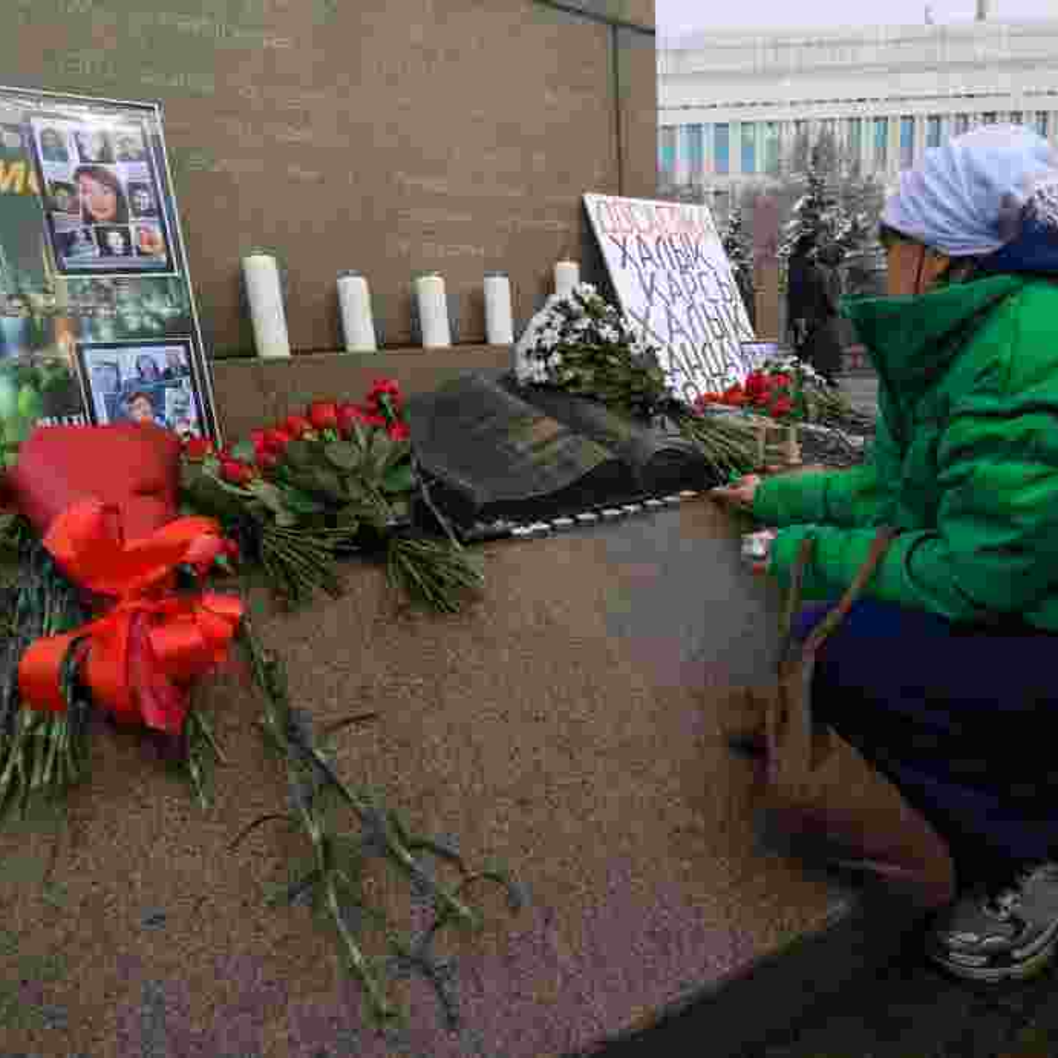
- the red ribbon bow at (x=137, y=616) span across (millimeters): 224
